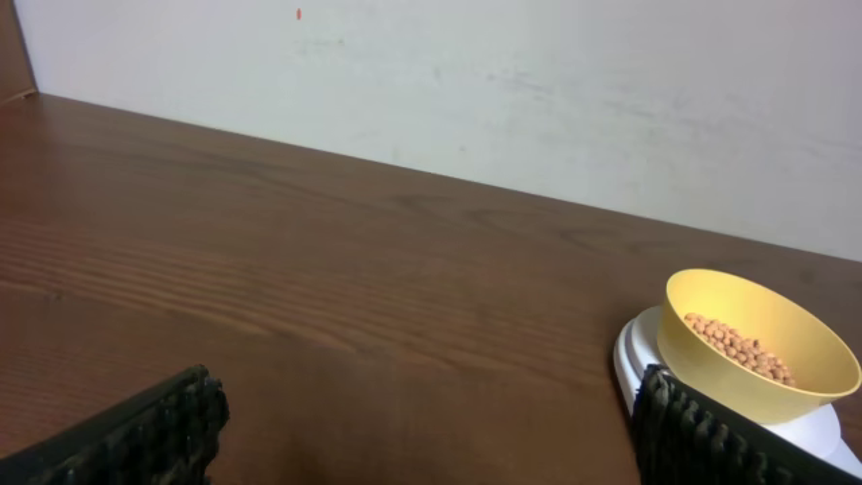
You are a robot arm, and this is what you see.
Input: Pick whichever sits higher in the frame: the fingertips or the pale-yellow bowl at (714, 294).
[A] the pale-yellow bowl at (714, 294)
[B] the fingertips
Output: A
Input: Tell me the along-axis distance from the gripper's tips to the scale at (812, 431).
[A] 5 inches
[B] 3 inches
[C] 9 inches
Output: A
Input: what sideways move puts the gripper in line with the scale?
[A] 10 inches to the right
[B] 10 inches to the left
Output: A
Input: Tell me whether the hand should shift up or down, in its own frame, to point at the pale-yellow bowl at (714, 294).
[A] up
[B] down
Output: B
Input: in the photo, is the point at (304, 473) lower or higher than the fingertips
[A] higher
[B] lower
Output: B
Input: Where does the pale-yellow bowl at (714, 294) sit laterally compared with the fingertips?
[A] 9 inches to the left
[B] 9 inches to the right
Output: B
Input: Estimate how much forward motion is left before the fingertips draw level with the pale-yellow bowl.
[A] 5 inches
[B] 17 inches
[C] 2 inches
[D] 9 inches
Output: D
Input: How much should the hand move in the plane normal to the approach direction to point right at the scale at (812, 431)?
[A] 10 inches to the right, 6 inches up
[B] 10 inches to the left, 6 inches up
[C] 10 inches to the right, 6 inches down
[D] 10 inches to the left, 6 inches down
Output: C
